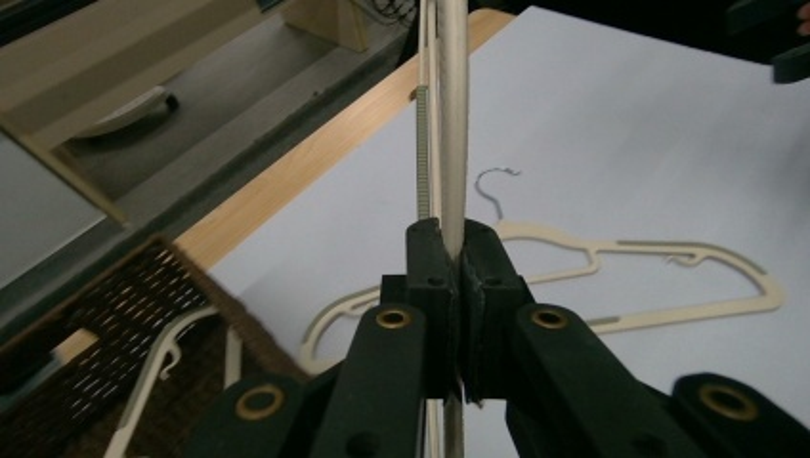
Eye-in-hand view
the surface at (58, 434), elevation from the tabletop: 2.3 cm
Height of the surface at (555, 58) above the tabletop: 0.0 cm
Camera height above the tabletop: 36.0 cm
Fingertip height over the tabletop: 26.3 cm
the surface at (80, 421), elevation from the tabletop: 1.6 cm
